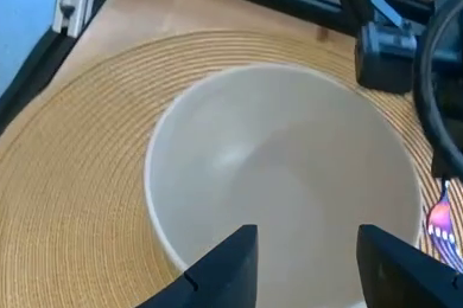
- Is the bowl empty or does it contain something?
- The bowl is empty.
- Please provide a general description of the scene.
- A round, pale dish rests on a circular woven placemat with a ring pattern. Two dark gripper fingers extend from the lower edge of the view, and part of a shiny, iridescent utensil is visible at the right. Dark equipment and a cable appear in the upper right.
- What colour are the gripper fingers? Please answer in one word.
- Black
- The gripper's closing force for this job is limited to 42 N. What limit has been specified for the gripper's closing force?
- The closing force is limited to 42 N.
- Report the distance the white round bowl at pixel (283,185) lies ahead of the fingertips along the gripper's heading. In metres, please.
- 0.160 meters
- Find the left/right offset of the white round bowl at pixel (283,185) relative to the tips of the gripper. In metres, please.
- 0.006 meters left
